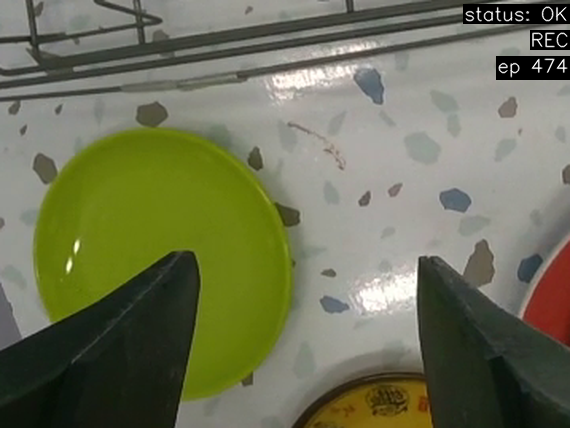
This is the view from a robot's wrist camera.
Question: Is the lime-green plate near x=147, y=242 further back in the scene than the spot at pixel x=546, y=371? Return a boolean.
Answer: True

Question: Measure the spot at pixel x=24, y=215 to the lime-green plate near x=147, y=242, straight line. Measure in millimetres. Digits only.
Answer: 84

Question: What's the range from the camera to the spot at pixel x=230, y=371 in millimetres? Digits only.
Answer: 347

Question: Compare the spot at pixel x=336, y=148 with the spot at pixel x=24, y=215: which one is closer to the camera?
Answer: spot at pixel x=336, y=148

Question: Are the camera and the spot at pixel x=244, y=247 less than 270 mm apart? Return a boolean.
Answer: False

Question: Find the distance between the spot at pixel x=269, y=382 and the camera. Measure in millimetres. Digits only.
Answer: 360

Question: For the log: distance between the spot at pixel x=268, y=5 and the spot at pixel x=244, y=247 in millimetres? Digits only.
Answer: 129

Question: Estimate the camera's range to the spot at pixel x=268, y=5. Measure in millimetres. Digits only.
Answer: 319

